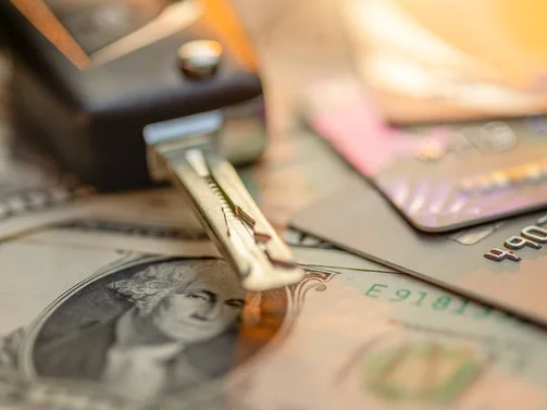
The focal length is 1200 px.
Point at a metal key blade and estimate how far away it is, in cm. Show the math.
Pixel: (228, 213)
Endpoints: (146, 135), (283, 285)
Apparent size = √((283 − 146)² + (285 − 135)²) = 203 px
Real size ≈ 2.8 cm
Distance = focal length × real size ÷ apparent size = 1200 × 2.8 ÷ 203 = 16.6 cm
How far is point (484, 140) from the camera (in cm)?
19.8
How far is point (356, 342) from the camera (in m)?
0.156
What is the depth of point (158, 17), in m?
0.196
